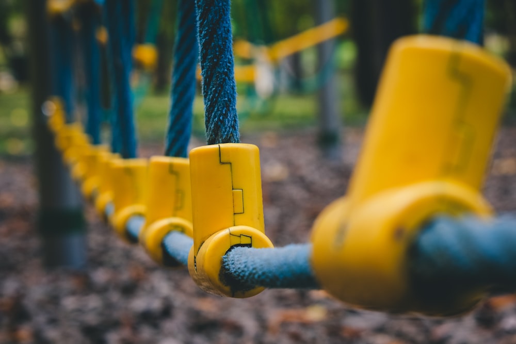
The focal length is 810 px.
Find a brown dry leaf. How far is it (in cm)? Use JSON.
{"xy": [297, 316], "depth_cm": 122.4}
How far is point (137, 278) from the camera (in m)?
1.40
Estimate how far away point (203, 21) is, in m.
0.63
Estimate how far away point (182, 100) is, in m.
0.72
